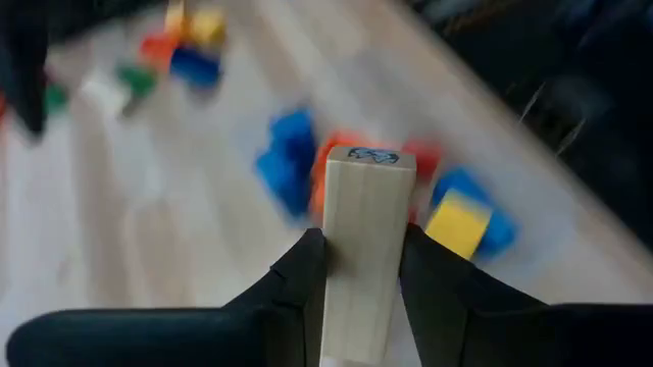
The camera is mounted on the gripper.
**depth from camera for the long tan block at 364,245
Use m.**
0.101 m.

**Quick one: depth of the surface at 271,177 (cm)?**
23.0 cm.

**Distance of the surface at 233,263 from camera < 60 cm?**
Yep.

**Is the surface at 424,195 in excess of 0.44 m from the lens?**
Nope.

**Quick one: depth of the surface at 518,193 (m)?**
0.274 m.

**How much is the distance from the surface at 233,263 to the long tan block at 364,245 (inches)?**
7.9 in.

